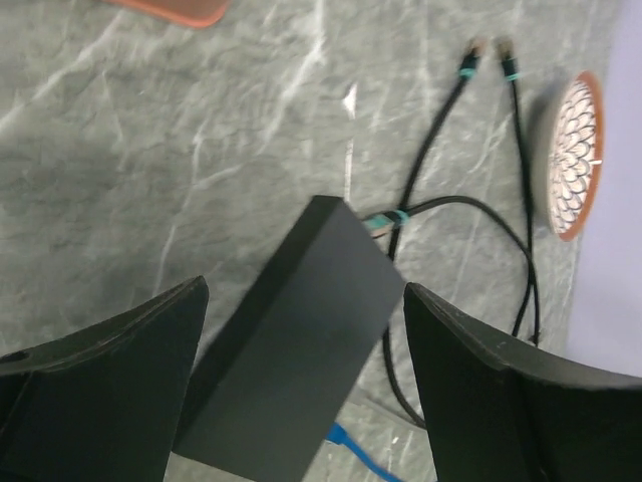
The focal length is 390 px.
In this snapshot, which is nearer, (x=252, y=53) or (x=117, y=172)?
(x=117, y=172)

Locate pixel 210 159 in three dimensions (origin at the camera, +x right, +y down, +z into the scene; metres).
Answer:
(-0.056, -0.043, 0.200)

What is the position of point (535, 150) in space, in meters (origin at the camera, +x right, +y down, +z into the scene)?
(0.245, -0.106, 0.443)

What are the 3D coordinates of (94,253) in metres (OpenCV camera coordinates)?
(-0.099, 0.004, 0.171)

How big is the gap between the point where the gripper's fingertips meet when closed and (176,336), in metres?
0.049

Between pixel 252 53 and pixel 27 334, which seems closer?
pixel 27 334

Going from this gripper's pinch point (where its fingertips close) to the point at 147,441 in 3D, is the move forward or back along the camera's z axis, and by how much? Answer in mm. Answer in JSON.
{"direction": "back", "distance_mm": 49}

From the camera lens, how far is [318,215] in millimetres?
234

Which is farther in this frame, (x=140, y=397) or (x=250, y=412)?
(x=250, y=412)

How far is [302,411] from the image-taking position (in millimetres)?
235

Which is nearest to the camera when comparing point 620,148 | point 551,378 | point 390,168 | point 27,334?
point 551,378

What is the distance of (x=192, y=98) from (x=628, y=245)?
768 mm

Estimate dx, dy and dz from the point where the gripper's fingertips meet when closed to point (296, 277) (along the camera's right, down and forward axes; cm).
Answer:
(-0.7, 0.1, 6.7)

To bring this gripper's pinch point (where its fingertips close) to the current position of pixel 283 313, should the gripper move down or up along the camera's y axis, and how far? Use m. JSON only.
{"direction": "down", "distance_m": 0.020}

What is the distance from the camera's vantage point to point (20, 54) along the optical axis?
14.4 cm

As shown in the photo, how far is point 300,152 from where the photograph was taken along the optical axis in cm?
23.8

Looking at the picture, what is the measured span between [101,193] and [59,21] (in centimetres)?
6.7

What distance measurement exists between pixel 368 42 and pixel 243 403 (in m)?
0.238

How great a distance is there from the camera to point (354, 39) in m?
0.254

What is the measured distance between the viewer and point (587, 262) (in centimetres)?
71.4

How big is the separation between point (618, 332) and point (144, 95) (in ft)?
2.725

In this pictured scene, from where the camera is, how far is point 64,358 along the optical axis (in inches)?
2.93

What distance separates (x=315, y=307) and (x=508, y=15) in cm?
35.9

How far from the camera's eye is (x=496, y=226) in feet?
1.429

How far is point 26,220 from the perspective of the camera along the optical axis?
0.501 ft

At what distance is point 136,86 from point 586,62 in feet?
2.080

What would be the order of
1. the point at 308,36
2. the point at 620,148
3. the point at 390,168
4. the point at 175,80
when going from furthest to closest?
1. the point at 620,148
2. the point at 390,168
3. the point at 308,36
4. the point at 175,80
